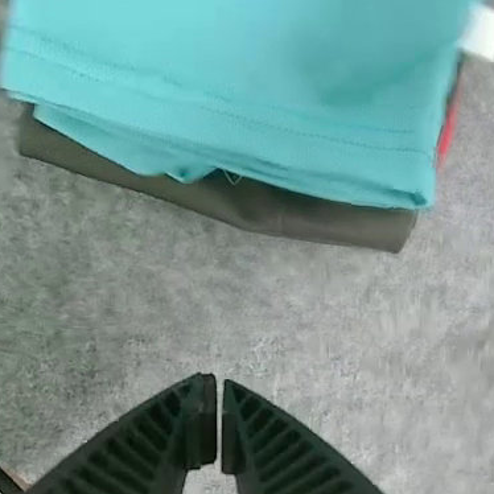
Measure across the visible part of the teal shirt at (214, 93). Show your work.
Physical size ≈ 14.1 cm
Opposite edges: (11, 93), (447, 93)
Size in the image = 447 − 11 = 436 px
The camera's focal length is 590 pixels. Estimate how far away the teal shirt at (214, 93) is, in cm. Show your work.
Distance = focal length × physical size ÷ size in the image = 590 × 14.1 ÷ 436 = 19.1 cm
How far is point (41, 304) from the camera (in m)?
0.25
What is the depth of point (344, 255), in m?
0.27
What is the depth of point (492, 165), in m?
0.27
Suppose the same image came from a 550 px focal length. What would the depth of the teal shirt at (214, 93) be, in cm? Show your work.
Distance = focal length × physical size ÷ size in the image = 550 × 14.1 ÷ 436 = 17.8 cm
